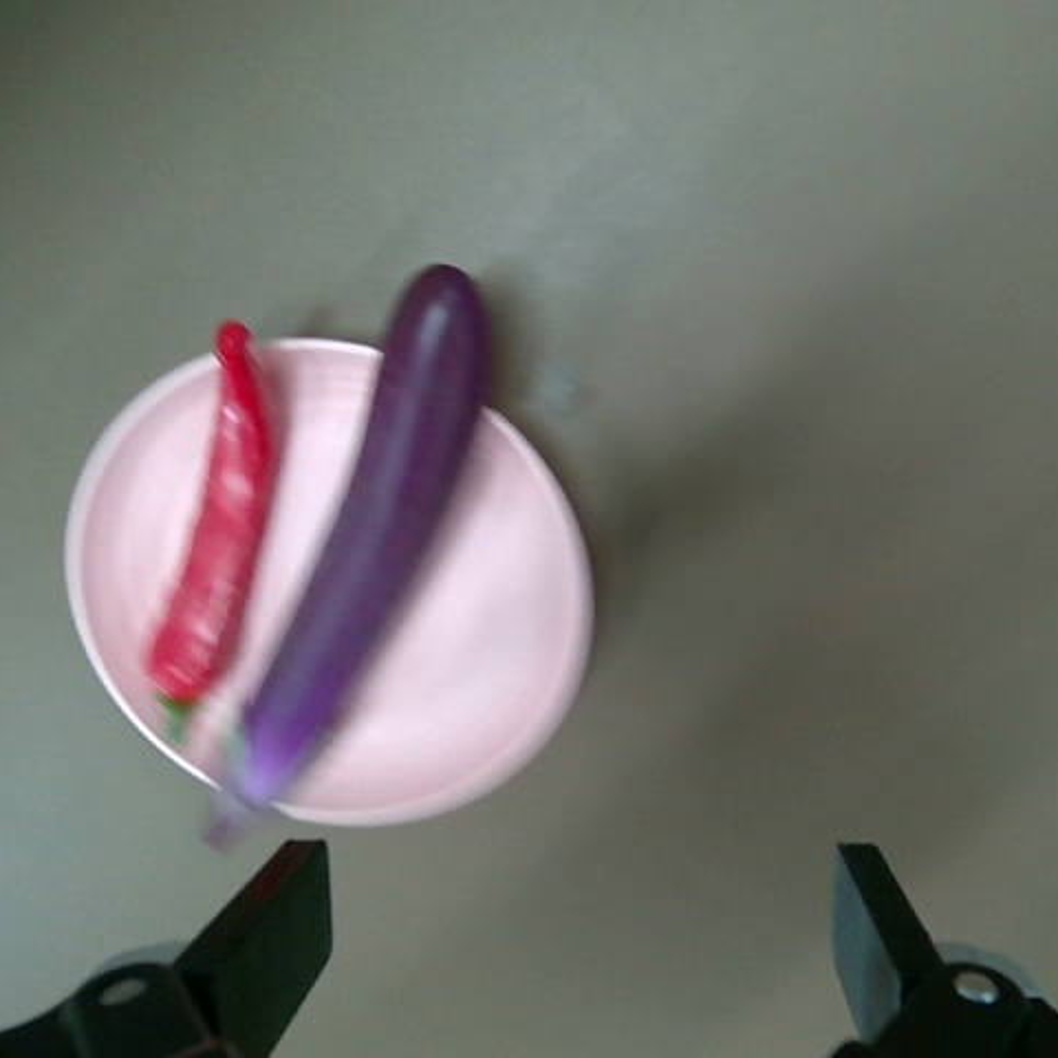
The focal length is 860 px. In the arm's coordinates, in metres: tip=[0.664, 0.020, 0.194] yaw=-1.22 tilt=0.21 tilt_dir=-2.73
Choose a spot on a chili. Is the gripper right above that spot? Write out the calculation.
Chili: at (214, 549)
Where the gripper would land: (607, 539)
Error right in the picture ~ -0.151 m
Error up in the picture ~ 0.009 m
Picture right, in the arm's axes = (cos(yaw), sin(yaw)) = (cos(-1.22), sin(-1.22)) = (0.344, -0.939)
Picture up, in the arm's axes = (-sin(yaw), cos(yaw)) = (0.939, 0.344)
Move = error right * picture right + error up * picture up = -0.151 * (0.344, -0.939) + 0.009 * (0.939, 0.344) = (-0.043, 0.145) m
Goal = tip + move = (0.664, 0.020) + (-0.043, 0.145) = (0.621, 0.165) m
Distance to move = sqrt((-0.043)**2 + 0.145**2) = 0.151 m
Lined up (within 0.02 m)? 0.151 >= 0.02, so no
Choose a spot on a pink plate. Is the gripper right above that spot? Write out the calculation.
Pink plate: at (479, 660)
Where the gripper would land: (607, 539)
Error right in the picture ~ -0.056 m
Error up in the picture ~ -0.050 m
Picture right, in the arm's axes = (cos(yaw), sin(yaw)) = (cos(-1.22), sin(-1.22)) = (0.344, -0.939)
Picture up, in the arm's axes = (-sin(yaw), cos(yaw)) = (0.939, 0.344)
Move = error right * picture right + error up * picture up = -0.056 * (0.344, -0.939) + (-0.050) * (0.939, 0.344) = (-0.066, 0.035) m
Goal = tip + move = (0.664, 0.020) + (-0.066, 0.035) = (0.598, 0.055) m
Distance to move = sqrt((-0.066)**2 + 0.035**2) = 0.075 m
Lined up (within 0.02 m)? 0.075 >= 0.02, so no
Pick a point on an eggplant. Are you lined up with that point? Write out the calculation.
Eggplant: at (369, 549)
Where the gripper would land: (607, 539)
Error right in the picture ~ -0.085 m
Error up in the picture ~ 0.013 m
Picture right, in the arm's axes = (cos(yaw), sin(yaw)) = (cos(-1.22), sin(-1.22)) = (0.344, -0.939)
Picture up, in the arm's axes = (-sin(yaw), cos(yaw)) = (0.939, 0.344)
Move = error right * picture right + error up * picture up = -0.085 * (0.344, -0.939) + 0.013 * (0.939, 0.344) = (-0.017, 0.084) m
Goal = tip + move = (0.664, 0.020) + (-0.017, 0.084) = (0.647, 0.104) m
Distance to move = sqrt((-0.017)**2 + 0.084**2) = 0.086 m
Lined up (within 0.02 m)? 0.086 >= 0.02, so no
